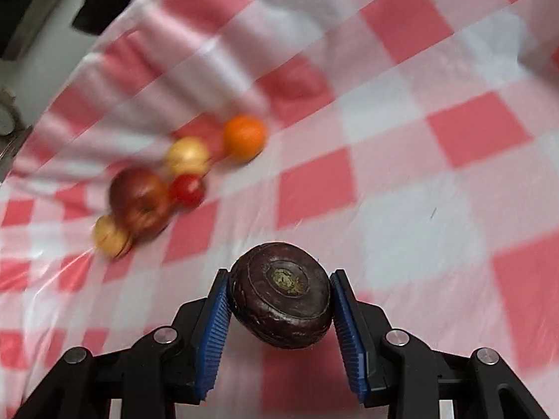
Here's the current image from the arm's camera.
1. If the picture were mirrored horizontally, on which side of the red tomato at (x=186, y=188) would the dark brown fruit at (x=277, y=285) show up, left or right?
Left.
2. Which way, right or left, would the dark brown fruit at (x=277, y=285) travel in the picture if someone kicked it straight away from the red tomato at (x=186, y=188)?
Right.
3. In OpenGL-style texture coordinates with v = 0 at the bottom of the image, which has the greater v, the red tomato at (x=186, y=188) or the dark brown fruit at (x=277, y=285)?
The red tomato.
4. With only the camera's flash as light, would the dark brown fruit at (x=277, y=285) receive less flash light than the red tomato at (x=186, y=188)?
No.
5. If we cropped this photo down to only its left half, would the part of the cloth at (x=454, y=55) still be in it?
No.
